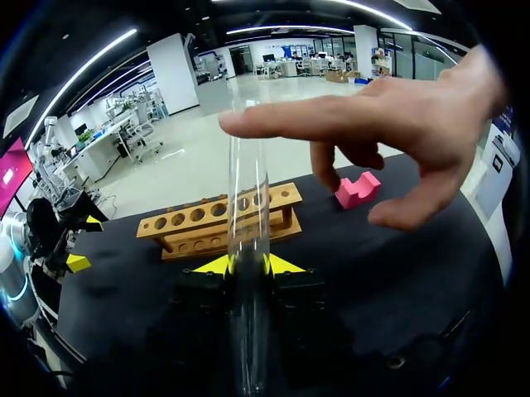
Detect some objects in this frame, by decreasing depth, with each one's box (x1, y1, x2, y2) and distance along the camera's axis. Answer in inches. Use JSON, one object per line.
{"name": "white desk", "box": [282, 61, 298, 77], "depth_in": 197.1}
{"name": "white office chair", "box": [296, 58, 311, 76], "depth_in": 196.6}
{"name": "white office chair", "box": [318, 59, 330, 76], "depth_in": 184.9}
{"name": "white office chair", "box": [330, 60, 346, 71], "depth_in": 174.5}
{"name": "cardboard box", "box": [325, 71, 360, 84], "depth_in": 167.0}
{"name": "white office chair", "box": [127, 103, 164, 162], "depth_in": 98.2}
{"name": "wooden test tube rack", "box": [137, 183, 302, 261], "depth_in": 11.2}
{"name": "pink plastic block", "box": [335, 171, 381, 209], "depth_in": 10.2}

